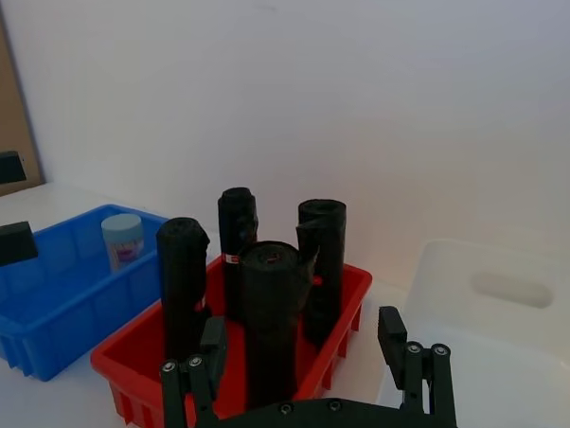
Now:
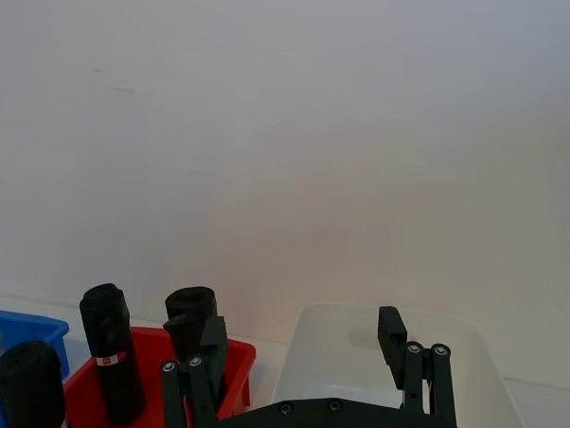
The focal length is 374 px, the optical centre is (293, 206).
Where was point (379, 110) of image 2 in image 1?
[552, 29]
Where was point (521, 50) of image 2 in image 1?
out of view
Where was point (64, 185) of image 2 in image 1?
[200, 105]
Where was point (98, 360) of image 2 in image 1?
[228, 257]
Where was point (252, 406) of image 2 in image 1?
[359, 332]
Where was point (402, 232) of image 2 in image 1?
[553, 176]
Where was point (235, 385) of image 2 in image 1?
[352, 303]
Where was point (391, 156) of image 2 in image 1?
[557, 86]
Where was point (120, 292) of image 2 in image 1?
[252, 197]
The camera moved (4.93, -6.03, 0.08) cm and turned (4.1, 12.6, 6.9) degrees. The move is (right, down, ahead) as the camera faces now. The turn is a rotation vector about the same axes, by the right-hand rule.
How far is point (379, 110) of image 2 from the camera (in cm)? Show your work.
Match in image 1: (552, 29)
Lens distortion: small
Without the rotation = (552, 29) rotated by (-4.1, -12.6, -6.9) degrees = (422, 56)
Disparity in y = 56 - 110 = -54 px
Pixels from centre = 56 - 206 = -150 px
Depth = (focal length * move down - pixels from centre * move ahead) / disparity = (374 * (-6.03) - (-150) * 0.08) / (-54) = (-2255.22 - (-12)) / (-54) = -2243.22 / (-54) = 41.5 cm
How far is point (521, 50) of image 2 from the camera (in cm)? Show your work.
Match in image 1: out of view, so can't triangulate
Depth by eye: about 36.0 cm
